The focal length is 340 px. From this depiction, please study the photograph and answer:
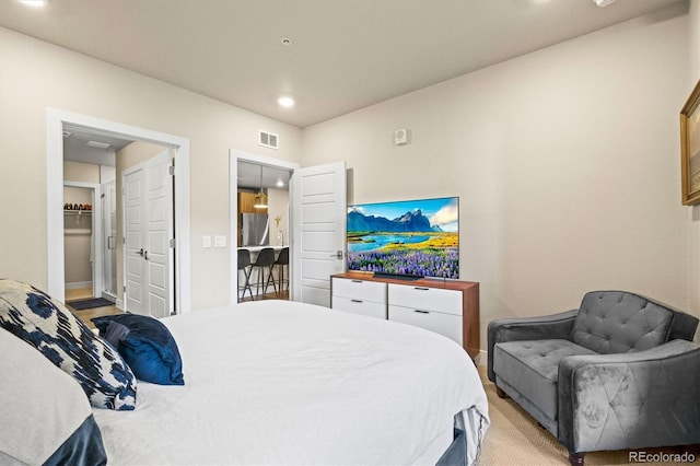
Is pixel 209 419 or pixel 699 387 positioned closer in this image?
pixel 209 419

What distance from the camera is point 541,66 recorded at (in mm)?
2859

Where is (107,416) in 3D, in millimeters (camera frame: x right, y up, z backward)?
(-709, -536, -992)

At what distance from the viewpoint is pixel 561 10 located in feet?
7.70

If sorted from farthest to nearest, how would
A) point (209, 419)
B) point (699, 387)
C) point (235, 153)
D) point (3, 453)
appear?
point (235, 153) > point (699, 387) > point (209, 419) > point (3, 453)

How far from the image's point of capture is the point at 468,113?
3.28 metres

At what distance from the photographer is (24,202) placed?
2.53m

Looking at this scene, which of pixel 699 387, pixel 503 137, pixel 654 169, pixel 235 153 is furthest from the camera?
pixel 235 153

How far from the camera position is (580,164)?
8.79 ft

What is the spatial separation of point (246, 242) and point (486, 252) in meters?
5.61

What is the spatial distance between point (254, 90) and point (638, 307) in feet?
12.1

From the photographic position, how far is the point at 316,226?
424 centimetres

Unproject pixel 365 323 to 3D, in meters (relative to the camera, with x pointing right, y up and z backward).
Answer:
(0.09, -0.53, -1.99)

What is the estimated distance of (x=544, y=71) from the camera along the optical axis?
9.35ft

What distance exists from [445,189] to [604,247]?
1.39 meters

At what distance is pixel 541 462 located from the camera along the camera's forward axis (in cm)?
183

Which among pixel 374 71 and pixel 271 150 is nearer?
pixel 374 71

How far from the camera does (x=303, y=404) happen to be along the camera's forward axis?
41.4 inches

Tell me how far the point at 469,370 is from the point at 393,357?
0.43 m

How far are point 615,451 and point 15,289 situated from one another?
2.86 m

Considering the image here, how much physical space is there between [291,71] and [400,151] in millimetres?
1399

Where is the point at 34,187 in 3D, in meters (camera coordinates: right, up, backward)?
(-2.40, 0.34, -2.57)
